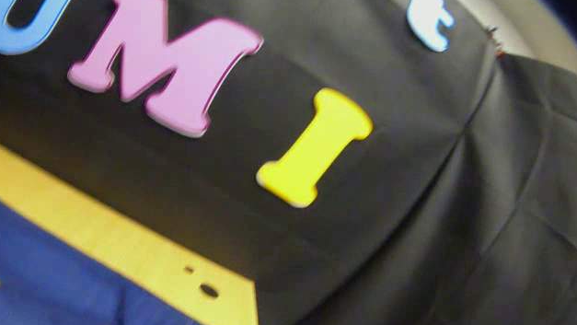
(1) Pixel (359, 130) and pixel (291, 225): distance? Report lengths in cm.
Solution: Roughly 30.2 cm.
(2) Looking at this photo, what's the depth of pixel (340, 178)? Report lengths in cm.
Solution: Roughly 69.2 cm.
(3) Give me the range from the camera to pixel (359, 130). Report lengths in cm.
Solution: Roughly 67.2 cm.
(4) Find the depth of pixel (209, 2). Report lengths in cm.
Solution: Roughly 54.1 cm.
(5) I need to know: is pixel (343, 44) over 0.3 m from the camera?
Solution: Yes.
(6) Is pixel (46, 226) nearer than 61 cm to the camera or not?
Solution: Yes.
